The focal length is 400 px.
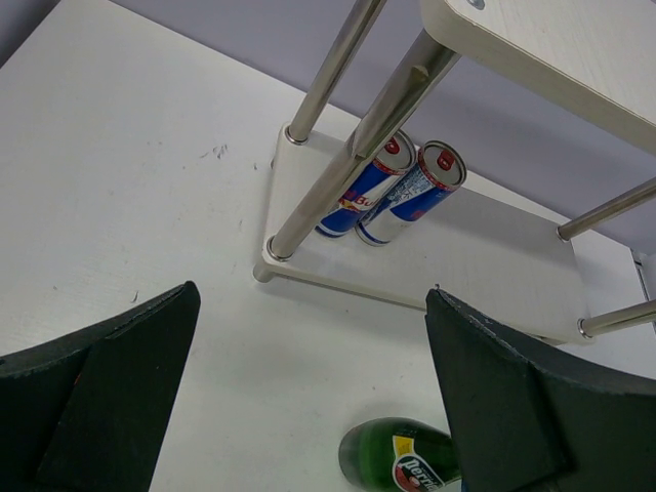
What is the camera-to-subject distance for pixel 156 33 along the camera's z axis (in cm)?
54.4

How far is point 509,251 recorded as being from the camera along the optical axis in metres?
0.570

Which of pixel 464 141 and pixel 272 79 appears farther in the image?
pixel 464 141

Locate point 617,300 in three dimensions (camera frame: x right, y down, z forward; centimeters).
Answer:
(54.9, 9.8, 74.8)

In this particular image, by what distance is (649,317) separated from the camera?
49.8 cm

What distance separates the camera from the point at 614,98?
0.214 meters

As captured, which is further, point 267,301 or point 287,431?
point 267,301

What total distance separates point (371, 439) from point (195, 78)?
0.493 meters

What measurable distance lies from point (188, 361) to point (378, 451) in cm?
19.8

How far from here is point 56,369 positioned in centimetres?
7.4

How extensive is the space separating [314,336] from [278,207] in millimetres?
152

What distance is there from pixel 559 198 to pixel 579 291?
0.736ft

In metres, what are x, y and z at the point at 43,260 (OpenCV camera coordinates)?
(-0.266, 0.011, 0.373)

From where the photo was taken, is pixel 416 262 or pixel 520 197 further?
pixel 520 197

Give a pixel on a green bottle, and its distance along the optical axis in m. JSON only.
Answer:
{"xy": [405, 455], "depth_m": 0.332}

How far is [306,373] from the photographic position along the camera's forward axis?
436mm

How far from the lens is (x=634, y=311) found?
51.0cm

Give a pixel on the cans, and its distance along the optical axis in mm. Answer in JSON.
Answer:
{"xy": [395, 189], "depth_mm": 400}

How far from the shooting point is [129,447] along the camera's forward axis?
100 millimetres
